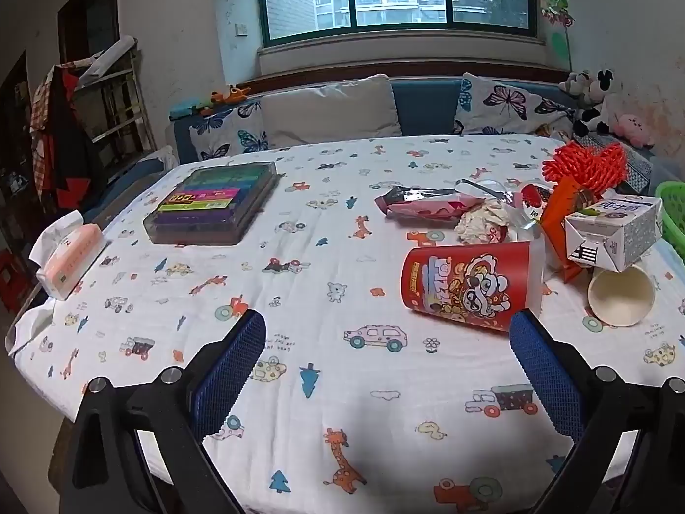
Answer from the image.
the red printed paper cup width across (centimetres) = 6.4
camera-to-cartoon-print white cloth distance (centimetres) = 19.4
